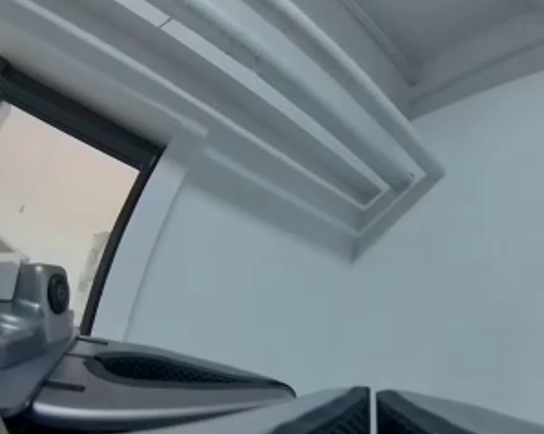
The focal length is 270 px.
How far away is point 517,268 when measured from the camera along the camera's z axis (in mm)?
677

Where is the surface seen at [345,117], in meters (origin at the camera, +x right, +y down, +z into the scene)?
(0.304, -0.446, 1.173)

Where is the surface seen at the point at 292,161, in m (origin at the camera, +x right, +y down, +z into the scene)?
(0.099, -0.281, 1.412)

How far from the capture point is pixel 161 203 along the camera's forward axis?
1.042m

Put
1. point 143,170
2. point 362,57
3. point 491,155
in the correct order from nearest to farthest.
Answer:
point 491,155 → point 143,170 → point 362,57

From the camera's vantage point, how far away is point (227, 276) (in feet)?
3.662

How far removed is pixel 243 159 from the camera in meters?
1.289

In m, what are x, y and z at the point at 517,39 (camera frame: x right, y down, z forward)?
(1.503, -1.307, 1.233)

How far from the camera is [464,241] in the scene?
3.003 ft

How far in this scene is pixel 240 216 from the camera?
47.74 inches

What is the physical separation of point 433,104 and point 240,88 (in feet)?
4.380

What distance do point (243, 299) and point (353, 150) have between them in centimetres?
86.5

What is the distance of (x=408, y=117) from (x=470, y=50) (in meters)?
0.741

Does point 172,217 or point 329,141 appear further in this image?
point 329,141

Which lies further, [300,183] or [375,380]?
[300,183]

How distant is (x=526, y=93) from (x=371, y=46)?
1.331 meters

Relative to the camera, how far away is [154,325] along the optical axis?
942 mm

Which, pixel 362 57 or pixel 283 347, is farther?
pixel 362 57

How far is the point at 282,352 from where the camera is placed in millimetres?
1120

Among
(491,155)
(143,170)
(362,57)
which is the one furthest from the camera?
(362,57)

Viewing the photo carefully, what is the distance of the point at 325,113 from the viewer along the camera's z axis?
118.3 cm

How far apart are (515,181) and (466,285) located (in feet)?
1.592

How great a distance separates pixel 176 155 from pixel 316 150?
0.688m
